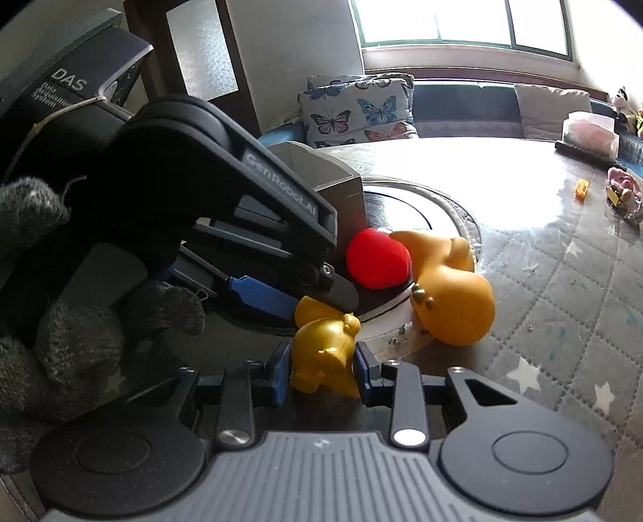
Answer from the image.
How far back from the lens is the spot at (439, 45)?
1702 millimetres
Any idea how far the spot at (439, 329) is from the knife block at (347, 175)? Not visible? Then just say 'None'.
None
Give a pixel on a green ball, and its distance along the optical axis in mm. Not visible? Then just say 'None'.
None
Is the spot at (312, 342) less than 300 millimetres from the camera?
Yes
